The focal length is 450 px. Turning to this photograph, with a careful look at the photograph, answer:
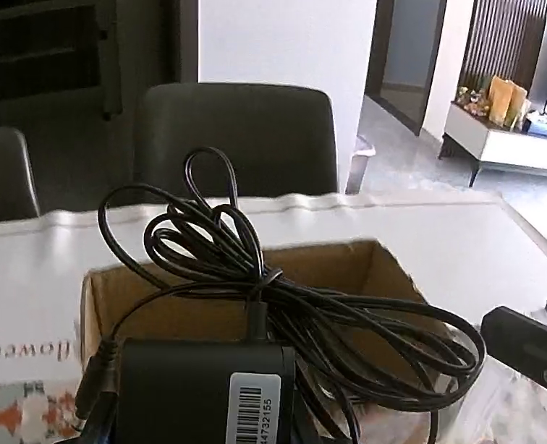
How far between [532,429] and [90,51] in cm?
333.1

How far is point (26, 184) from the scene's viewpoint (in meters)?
0.610

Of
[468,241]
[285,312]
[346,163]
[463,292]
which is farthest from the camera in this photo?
[346,163]

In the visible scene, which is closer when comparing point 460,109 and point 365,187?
point 365,187

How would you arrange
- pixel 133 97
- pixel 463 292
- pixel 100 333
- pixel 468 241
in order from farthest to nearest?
pixel 133 97
pixel 468 241
pixel 463 292
pixel 100 333

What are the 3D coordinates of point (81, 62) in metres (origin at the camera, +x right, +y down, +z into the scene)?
(-1.355, -1.232, 2.933)

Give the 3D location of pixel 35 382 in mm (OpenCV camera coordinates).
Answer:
(-232, 154, 370)

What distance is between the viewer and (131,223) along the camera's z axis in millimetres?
599

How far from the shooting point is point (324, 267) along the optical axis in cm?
35.4

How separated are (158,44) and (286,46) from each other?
1.443ft

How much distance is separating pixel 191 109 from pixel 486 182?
2.355 metres

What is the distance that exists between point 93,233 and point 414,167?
2.374 metres

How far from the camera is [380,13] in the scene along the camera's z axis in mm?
3425

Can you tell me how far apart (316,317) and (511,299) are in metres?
0.558

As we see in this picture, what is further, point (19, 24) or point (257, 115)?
point (19, 24)

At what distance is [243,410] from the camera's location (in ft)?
0.305

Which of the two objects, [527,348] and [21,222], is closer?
[527,348]

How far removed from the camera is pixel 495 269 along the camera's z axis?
61.8 centimetres

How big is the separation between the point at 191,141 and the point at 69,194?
1391 mm

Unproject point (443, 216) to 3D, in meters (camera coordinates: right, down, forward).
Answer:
(0.290, -0.017, 0.719)

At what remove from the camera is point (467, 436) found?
0.382 m

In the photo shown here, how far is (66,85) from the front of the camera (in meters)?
3.005

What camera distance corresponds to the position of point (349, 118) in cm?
164.1
